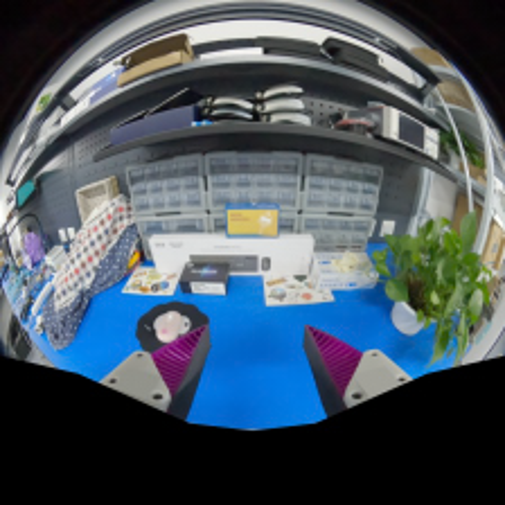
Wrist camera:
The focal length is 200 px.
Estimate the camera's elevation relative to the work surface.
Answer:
42.1 centimeters
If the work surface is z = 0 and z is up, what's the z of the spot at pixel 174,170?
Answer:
34.9 centimeters
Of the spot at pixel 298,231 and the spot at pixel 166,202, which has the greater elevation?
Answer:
the spot at pixel 166,202
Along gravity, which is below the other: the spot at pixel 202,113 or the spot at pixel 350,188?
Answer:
the spot at pixel 350,188
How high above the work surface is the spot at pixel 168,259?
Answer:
6.4 centimeters
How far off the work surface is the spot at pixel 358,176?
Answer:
33.8 centimeters
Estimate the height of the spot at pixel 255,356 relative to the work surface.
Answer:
0.0 centimeters
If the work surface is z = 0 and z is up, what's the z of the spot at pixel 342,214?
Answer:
20.0 centimeters
